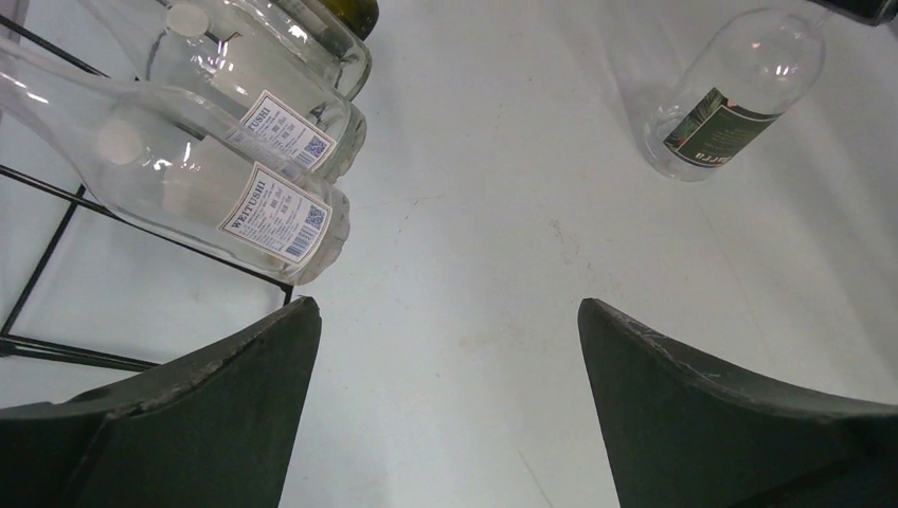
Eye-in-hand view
### camera frame is x right, y down, z forward. where is the bottle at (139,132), in centimetres?
(-17.8, -6.9, 25.6)

### Compute the offset of the dark label from the fingertips (where they meet when closed) in the camera frame, x right, y down, z forward, in centimetres.
(25.0, -13.4, 27.0)

